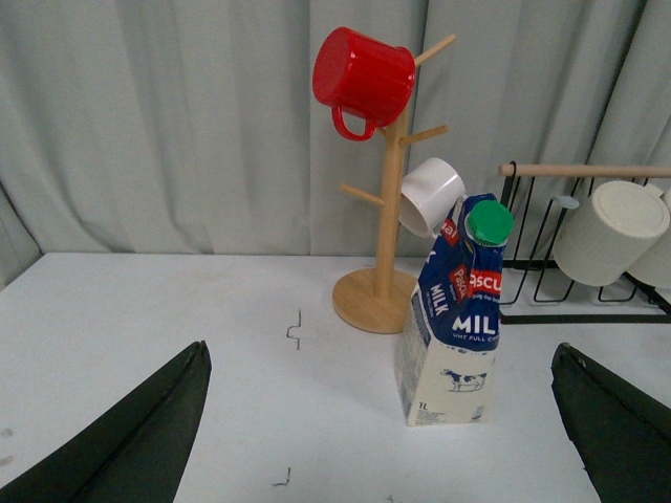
side shift to align with the small white mug near column 432, row 189: right by 96 mm
the small white mug near column 432, row 189 offset from the gripper tips along pointing direction: 351 mm
the red mug near column 362, row 75 depth: 344 mm
the wooden mug tree ahead of fingertips along the gripper's pointing direction: 345 mm
